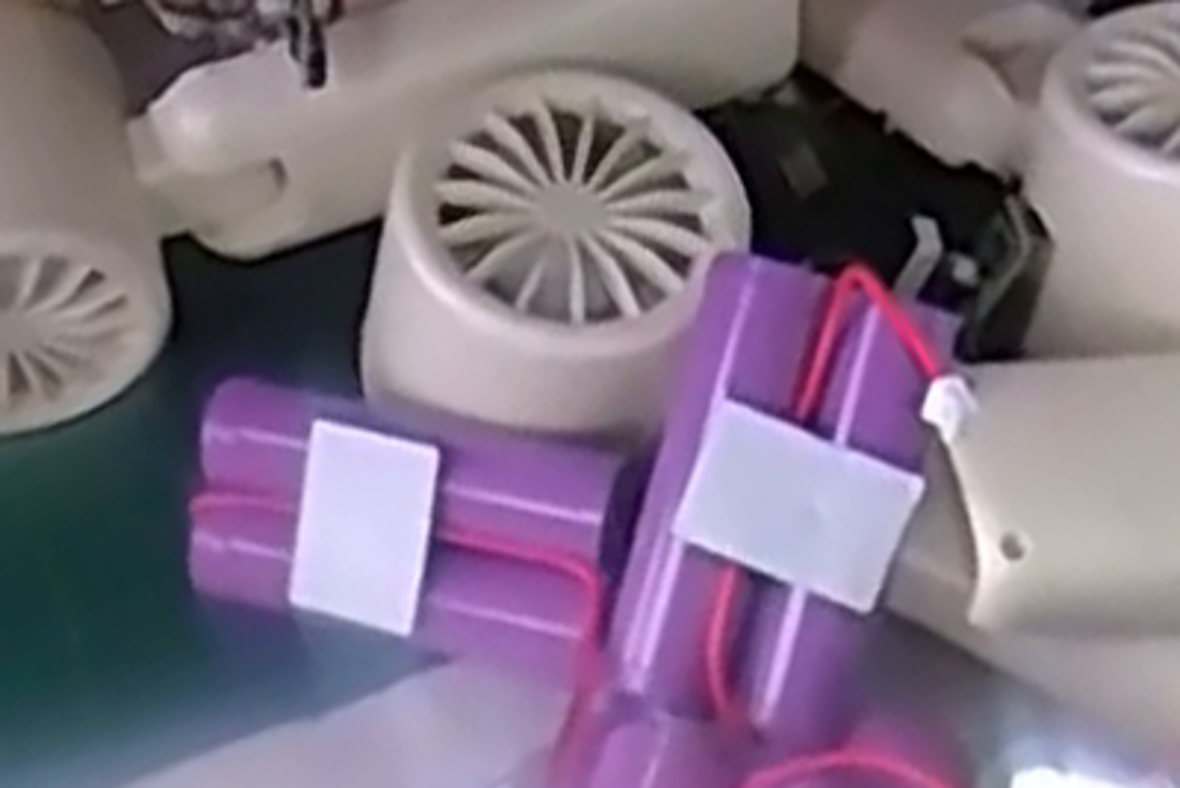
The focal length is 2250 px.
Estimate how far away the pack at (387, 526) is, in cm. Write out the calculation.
Endpoints: (199, 468), (619, 557)
Real size ≈ 6.5 cm
Size in pixels = √((619 − 199)² + (557 − 468)²) = 429 px
Distance = focal length × real size / size in pixels = 2250 × 6.5 / 429 = 34.1 cm
